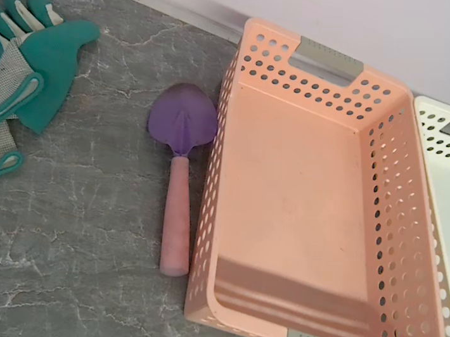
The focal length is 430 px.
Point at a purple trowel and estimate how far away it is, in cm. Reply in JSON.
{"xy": [182, 121], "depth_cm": 43.6}
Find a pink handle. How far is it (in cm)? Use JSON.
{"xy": [174, 245], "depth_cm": 37.7}
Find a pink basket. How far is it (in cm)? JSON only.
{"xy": [314, 251], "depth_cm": 44.3}
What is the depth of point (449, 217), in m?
0.530
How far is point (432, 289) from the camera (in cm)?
37.2
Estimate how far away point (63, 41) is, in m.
0.422
